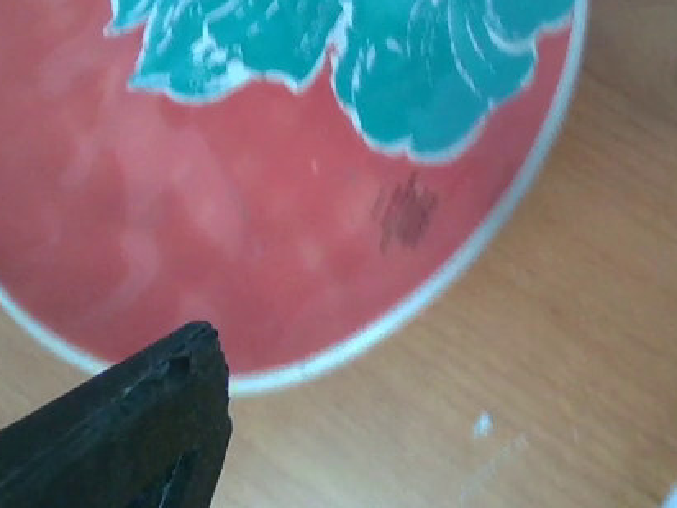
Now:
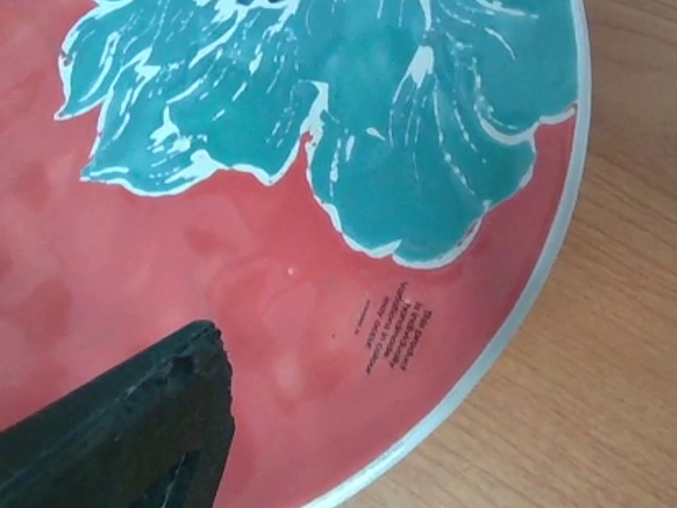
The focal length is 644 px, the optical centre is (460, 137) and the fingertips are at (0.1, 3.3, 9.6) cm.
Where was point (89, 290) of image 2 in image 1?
[136, 183]
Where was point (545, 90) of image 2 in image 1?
[547, 4]
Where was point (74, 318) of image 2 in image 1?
[123, 207]
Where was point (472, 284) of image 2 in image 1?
[475, 173]
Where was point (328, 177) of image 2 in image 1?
[350, 83]
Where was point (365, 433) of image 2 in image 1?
[379, 297]
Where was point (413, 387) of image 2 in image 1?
[421, 260]
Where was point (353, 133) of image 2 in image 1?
[373, 44]
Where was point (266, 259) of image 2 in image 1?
[292, 155]
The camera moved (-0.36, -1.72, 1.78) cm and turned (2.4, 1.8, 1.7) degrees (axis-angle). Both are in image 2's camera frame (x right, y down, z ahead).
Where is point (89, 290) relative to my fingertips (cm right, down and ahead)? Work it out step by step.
Match in image 1: (136, 183)
Lens distortion: small
Corrected for the turn = (136, 183) rotated by (-2.4, -1.8, -1.7) degrees = (111, 221)
Parallax in y = 221 - 290 = -69 px
Pixels from centre = 221 - 137 = 84 px
Depth = (focal length * move down - pixels from centre * move ahead) / parallax = (644 * (-1.72) - 84 * 1.78) / (-69) = (-1107.68 - 149.52) / (-69) = -1257.2 / (-69) = 18.2 cm
Right of the camera: about -10.6 cm
Down from the camera: about 4.4 cm
From the fingertips = (right, down, depth) - fingertips = (-10.6, 4.4, 18.2) - (0.1, 3.3, 9.6) = (-10.7, 1.1, 8.6) cm
Between the fingers? no
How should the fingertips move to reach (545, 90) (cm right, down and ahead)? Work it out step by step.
Match in image 1: (547, 4)
Lens distortion: small
Corrected for the turn = (547, 4) rotated by (-2.4, -1.8, -1.7) degrees = (522, 30)
Parallax in y = 30 - 90 = -60 px
Pixels from centre = 30 - 137 = -107 px
Depth = (focal length * move down - pixels from centre * move ahead) / parallax = (644 * (-1.72) - (-107) * 1.78) / (-60) = (-1107.68 - (-190.46)) / (-60) = -917.22 / (-60) = 15.3 cm
Right of the camera = (x - centre x) * depth / focal length = (545 - 460) * 15.3 / 644 = 2.0 cm
Down from the camera = (y - centre y) * depth / focal length = (90 - 137) * 15.3 / 644 = -1.1 cm
From the fingertips = (right, down, depth) - fingertips = (2.0, -1.1, 15.3) - (0.1, 3.3, 9.6) = (1.9, -4.4, 5.7) cm
Between the fingers? no
